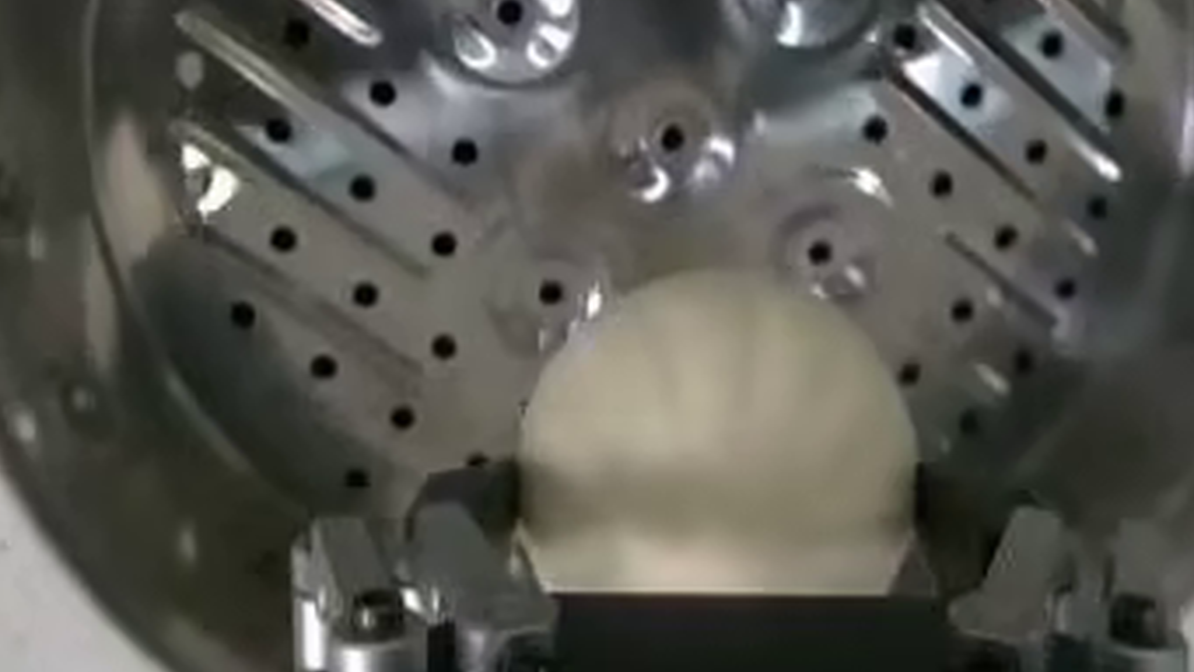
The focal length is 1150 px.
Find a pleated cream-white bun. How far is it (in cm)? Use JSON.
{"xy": [716, 439], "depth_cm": 22.6}
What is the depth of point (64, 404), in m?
0.24
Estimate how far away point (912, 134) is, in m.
0.29
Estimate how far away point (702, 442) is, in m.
0.23
